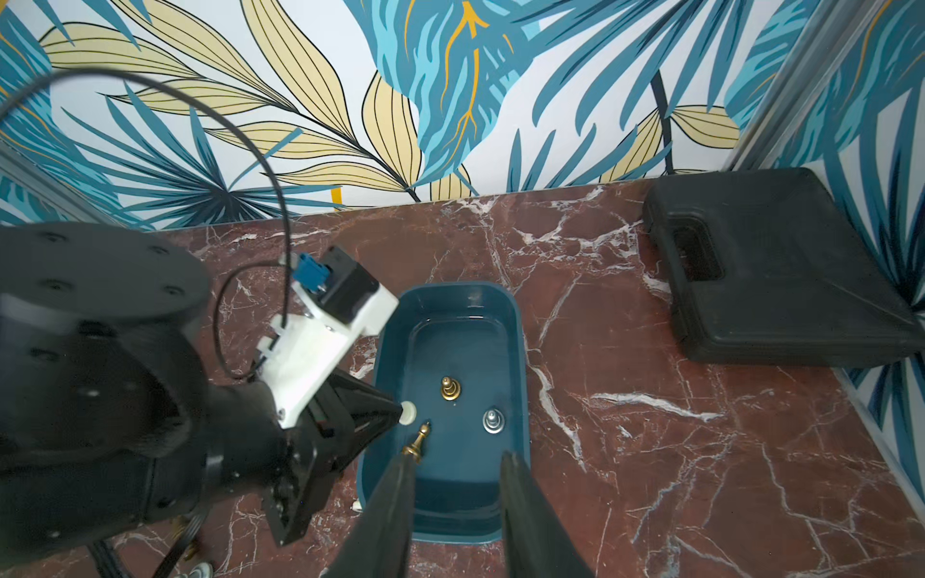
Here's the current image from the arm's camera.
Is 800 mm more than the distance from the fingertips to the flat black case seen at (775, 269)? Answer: Yes
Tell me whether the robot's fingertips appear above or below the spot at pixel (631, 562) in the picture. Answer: Above
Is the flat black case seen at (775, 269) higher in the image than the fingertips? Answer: Yes
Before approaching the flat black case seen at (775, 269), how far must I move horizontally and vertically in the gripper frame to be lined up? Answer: 344 mm right and 55 mm down
